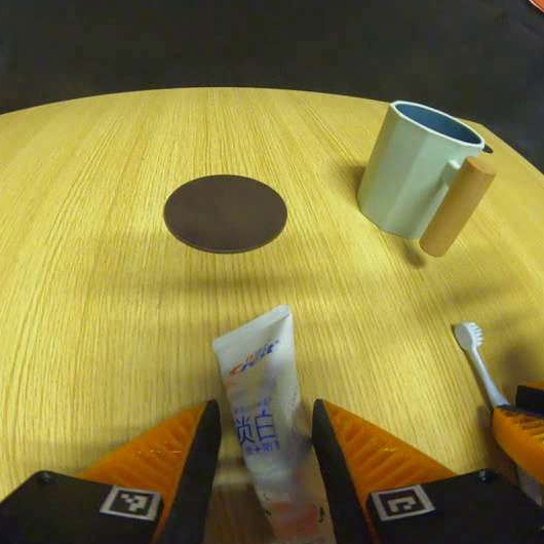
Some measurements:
**Question:** How much is the width of the dark round coaster? Round it.
**Answer:** 4 inches

**Question:** Which is further into the scene, the cup or the dark round coaster?
**Answer:** The dark round coaster

**Question:** Between the white toothbrush and the white toothpaste tube, which is further from where the shot was taken?
**Answer:** The white toothbrush

